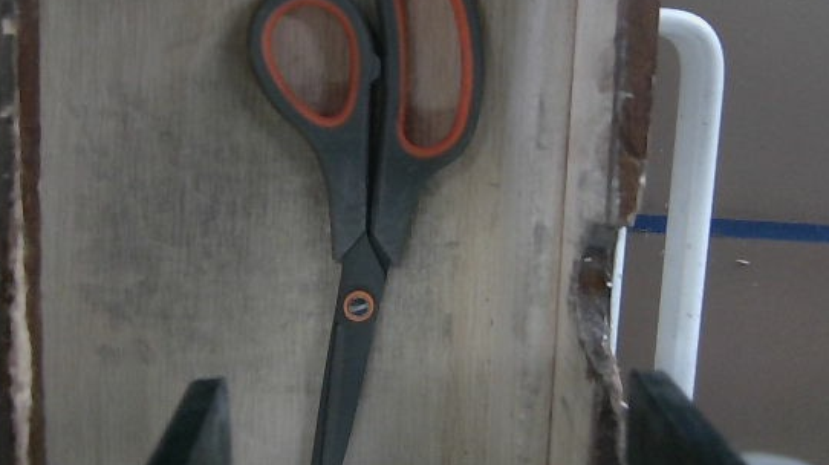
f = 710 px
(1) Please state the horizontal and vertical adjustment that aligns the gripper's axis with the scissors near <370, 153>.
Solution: left 1.3 cm, then up 4.6 cm
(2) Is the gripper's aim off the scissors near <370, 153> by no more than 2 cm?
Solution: nope
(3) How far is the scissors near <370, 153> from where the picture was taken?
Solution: 23.7 cm
